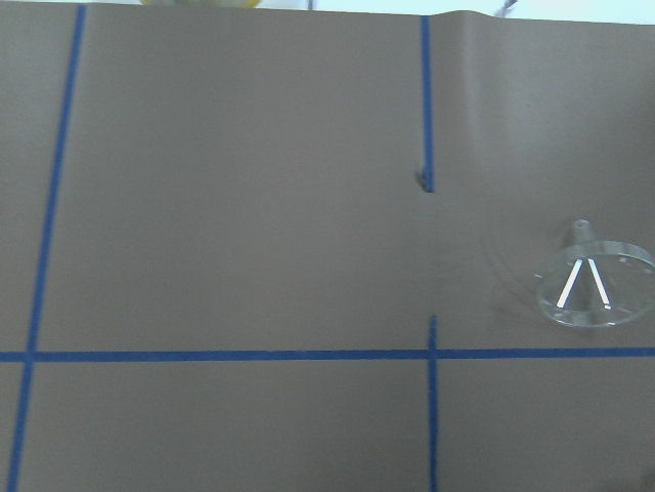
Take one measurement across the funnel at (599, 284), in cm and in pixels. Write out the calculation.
Physical size ~ 11.9 cm
Endpoints: (550, 260), (648, 309)
Size in pixels = sqrt((648 - 550)**2 + (309 - 260)**2) = 110 px
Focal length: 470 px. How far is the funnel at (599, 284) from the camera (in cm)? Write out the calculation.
Depth = focal length * physical size / size in pixels = 470 * 11.9 / 110 = 50.8 cm
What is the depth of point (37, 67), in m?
0.524
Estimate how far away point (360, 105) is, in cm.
53.9
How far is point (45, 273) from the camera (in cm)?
48.5
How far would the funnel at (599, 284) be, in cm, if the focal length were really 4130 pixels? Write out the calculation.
Depth = focal length * physical size / size in pixels = 4130 * 11.9 / 110 = 446.8 cm
